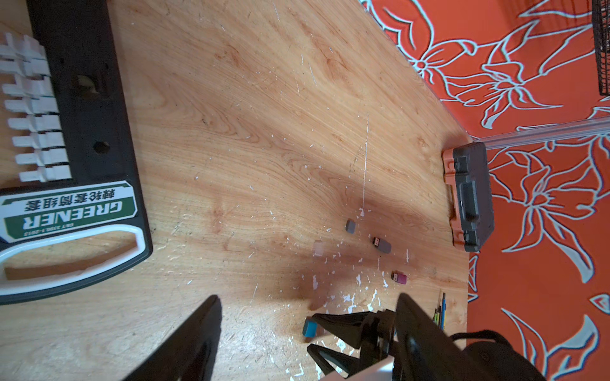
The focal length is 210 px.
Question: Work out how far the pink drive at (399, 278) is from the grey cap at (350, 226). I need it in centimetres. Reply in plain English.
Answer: They're about 17.4 centimetres apart.

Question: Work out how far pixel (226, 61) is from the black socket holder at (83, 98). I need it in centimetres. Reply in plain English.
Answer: They're about 13.3 centimetres apart.

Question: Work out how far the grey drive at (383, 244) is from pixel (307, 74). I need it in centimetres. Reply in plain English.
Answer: They're about 30.3 centimetres apart.

